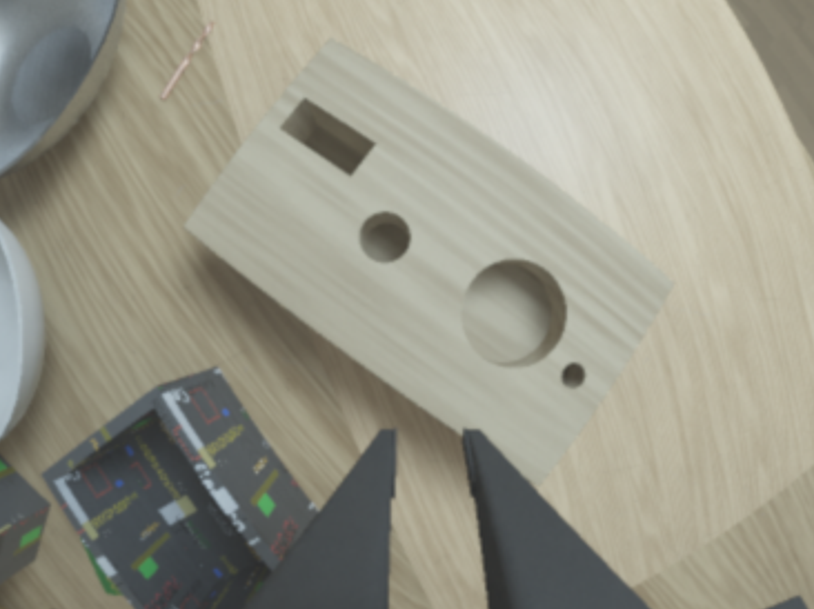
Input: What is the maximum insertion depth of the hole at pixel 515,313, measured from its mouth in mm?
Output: 22
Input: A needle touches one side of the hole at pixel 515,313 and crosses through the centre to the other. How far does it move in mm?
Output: 45
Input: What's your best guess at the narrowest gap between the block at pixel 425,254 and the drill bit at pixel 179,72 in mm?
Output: 80
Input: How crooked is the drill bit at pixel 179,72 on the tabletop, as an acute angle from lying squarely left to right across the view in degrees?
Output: 62
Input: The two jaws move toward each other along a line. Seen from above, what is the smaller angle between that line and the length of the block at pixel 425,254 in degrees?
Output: 35
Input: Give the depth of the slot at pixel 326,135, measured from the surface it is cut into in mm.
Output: 35
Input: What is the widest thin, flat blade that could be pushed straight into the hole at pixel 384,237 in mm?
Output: 21
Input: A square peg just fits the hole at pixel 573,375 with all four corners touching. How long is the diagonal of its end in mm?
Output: 11
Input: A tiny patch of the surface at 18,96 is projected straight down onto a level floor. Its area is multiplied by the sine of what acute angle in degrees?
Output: 88
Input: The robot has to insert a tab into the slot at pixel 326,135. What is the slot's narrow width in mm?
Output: 18
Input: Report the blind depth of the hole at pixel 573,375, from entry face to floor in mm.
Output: 22
